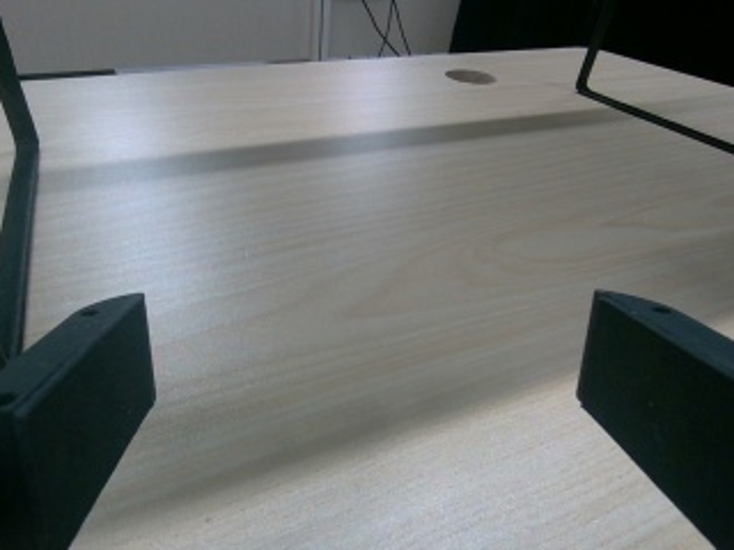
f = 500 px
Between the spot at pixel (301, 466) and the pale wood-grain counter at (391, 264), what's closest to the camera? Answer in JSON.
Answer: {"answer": "spot at pixel (301, 466)"}
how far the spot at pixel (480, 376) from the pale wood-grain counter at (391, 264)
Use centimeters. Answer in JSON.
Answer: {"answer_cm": 8.7}
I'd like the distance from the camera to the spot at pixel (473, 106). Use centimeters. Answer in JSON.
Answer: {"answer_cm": 53.4}
